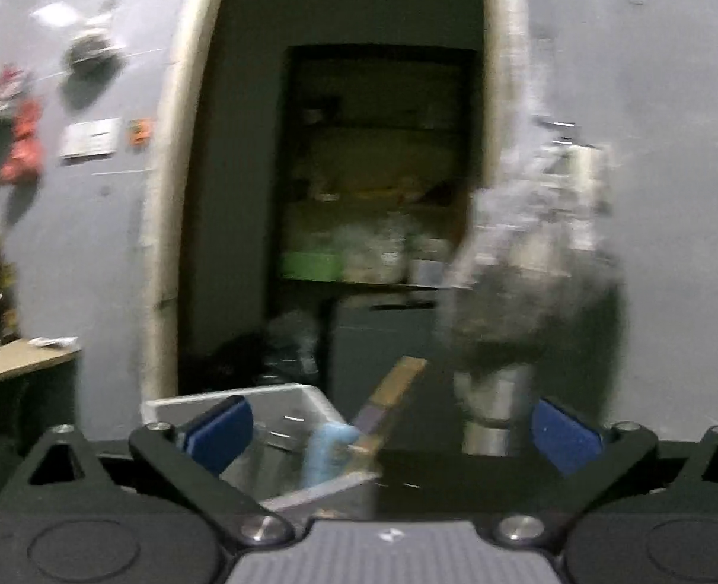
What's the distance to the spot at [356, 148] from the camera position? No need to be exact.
about 2.04 m

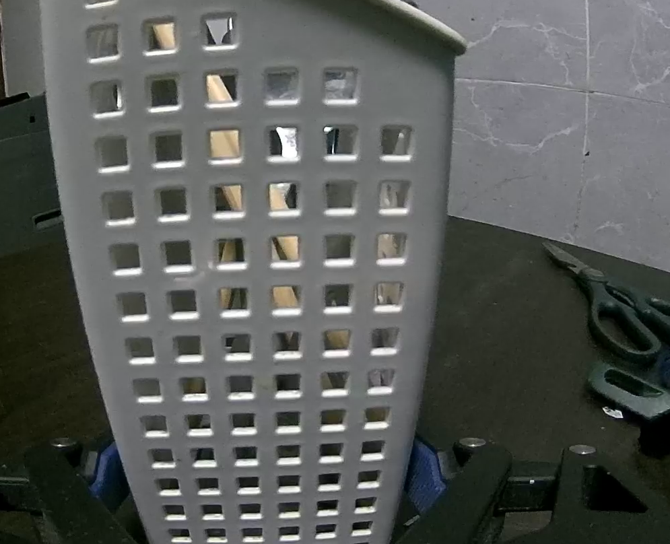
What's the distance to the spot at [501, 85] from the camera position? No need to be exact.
about 0.43 m

